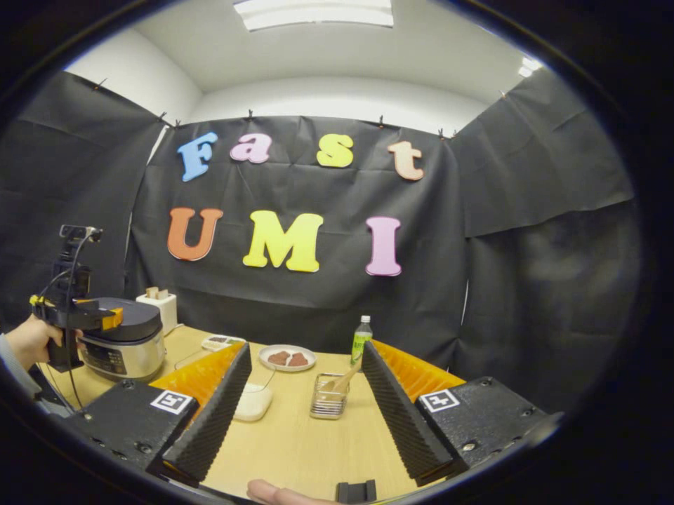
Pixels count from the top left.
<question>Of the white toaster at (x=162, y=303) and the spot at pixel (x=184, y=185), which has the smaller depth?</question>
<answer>That's the white toaster at (x=162, y=303).</answer>
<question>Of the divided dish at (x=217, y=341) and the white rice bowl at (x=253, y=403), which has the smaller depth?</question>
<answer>That's the white rice bowl.</answer>
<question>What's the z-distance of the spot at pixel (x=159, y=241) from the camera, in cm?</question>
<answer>92.6cm or so.</answer>
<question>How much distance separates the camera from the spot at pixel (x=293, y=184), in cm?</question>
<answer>Roughly 109.3cm from the viewpoint.</answer>
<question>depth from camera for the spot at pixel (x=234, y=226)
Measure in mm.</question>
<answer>It's roughly 1009mm from the lens.</answer>
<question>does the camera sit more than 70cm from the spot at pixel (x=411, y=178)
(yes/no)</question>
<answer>yes</answer>
